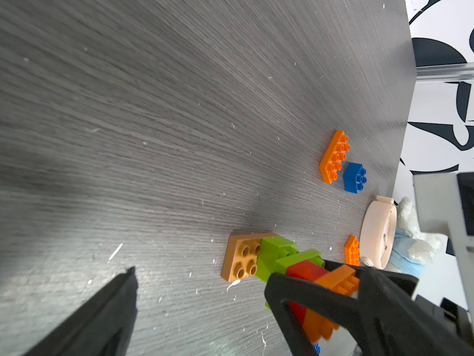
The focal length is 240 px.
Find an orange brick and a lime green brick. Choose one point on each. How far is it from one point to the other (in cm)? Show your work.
Orange brick: pixel (329, 166), depth: about 30.4 cm
Lime green brick: pixel (277, 246), depth: about 20.4 cm
Offset in the image plane: about 10.0 cm
Depth offset = 30.4 - 20.4 = 10.0 cm
Total distance = sqrt(offset in the image plane^2 + depth offset^2) = sqrt(10.0^2 + 10.0^2) = 14.1 cm
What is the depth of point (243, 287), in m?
0.221
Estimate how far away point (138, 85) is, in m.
0.130
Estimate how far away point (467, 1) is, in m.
0.535
